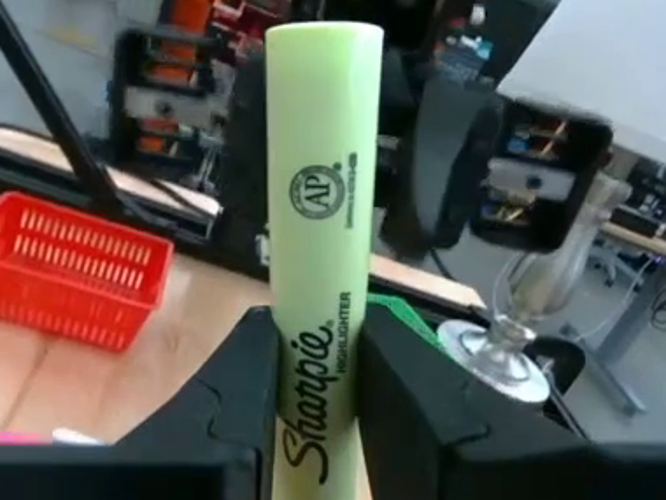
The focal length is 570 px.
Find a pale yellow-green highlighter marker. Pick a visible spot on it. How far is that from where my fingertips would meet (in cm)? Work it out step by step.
Where the fingertips would meet: pixel (306, 327), depth ≈ 10.9 cm
Pale yellow-green highlighter marker: pixel (321, 53), depth ≈ 8.0 cm
Forward = object depth - fingertip depth = 8.0 - 10.9 = -2.9 cm
Right of the fingertips ≈ -0.1 cm
Down from the fingertips ≈ -4.4 cm
Distance = √(forward² + right² + down²) = √((-2.9)² + (-0.1)² + (-4.4)²) = 5.3 cm
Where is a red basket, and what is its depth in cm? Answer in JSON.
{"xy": [83, 288], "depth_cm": 41.4}
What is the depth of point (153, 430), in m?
0.061
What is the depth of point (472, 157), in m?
0.191
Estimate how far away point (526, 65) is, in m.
0.492
